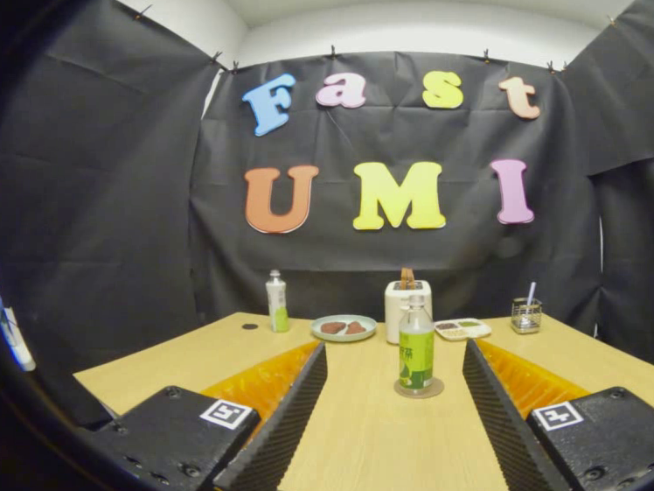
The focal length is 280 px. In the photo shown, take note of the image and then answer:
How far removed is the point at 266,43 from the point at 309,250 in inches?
57.75

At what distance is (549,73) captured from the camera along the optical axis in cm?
86.8

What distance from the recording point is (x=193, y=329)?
1.03 m

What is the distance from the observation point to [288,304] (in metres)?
1.06

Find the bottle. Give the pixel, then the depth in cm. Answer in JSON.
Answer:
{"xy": [416, 347], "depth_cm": 42.4}

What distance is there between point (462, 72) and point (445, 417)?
1.52 m

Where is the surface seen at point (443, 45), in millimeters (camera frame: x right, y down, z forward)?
(524, -1236, 1031)

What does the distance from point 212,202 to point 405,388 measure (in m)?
1.04

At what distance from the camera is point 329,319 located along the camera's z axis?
0.90 m

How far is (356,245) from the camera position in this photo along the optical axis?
1.03 m

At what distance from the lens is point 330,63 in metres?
1.15

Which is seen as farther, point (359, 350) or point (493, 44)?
point (493, 44)

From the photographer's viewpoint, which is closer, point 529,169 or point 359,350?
point 359,350

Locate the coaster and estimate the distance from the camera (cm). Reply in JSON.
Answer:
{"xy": [419, 389], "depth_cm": 42.3}

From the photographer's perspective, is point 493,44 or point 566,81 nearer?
point 566,81

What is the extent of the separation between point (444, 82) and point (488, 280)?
3.420 ft

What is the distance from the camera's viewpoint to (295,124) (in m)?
1.14

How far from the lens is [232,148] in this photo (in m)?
1.15

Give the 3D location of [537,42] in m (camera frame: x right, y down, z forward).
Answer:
(1.142, -1.450, 0.876)
